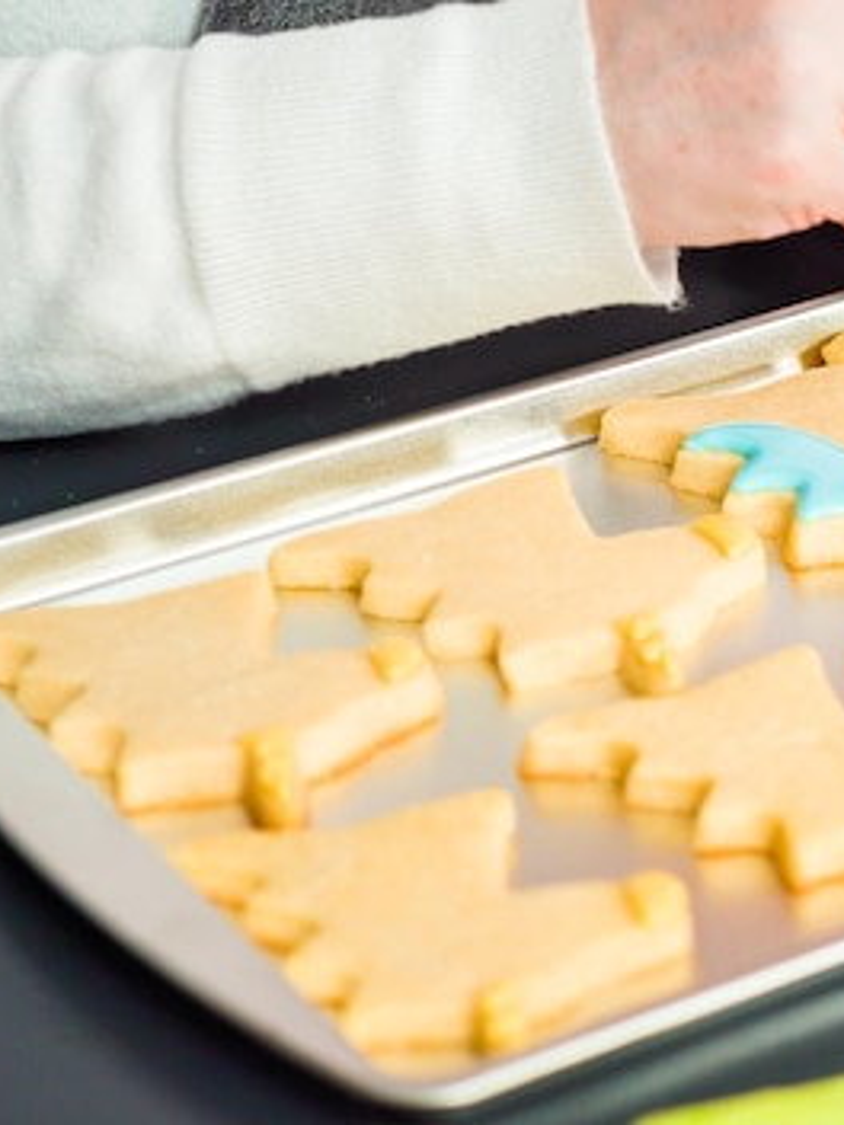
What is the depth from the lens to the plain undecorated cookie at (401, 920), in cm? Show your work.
Opposite edges: (173, 852), (691, 953)
Physical span across the view: about 10.4 cm
Span in the image = sqrt((691 - 173)^2 + (953 - 852)^2) = 528 px
Focal length: about 4390 px
Distance from the camera = focal length * physical span / span in the image = 4390 * 10.4 / 528 = 86.5 cm
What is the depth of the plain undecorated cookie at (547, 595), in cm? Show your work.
Opposite edges: (274, 551), (685, 670)
Physical span across the view: about 9.6 cm
Span in the image = sqrt((685 - 274)^2 + (670 - 551)^2) = 428 px
Distance from the camera = focal length * physical span / span in the image = 4390 * 9.6 / 428 = 98.5 cm
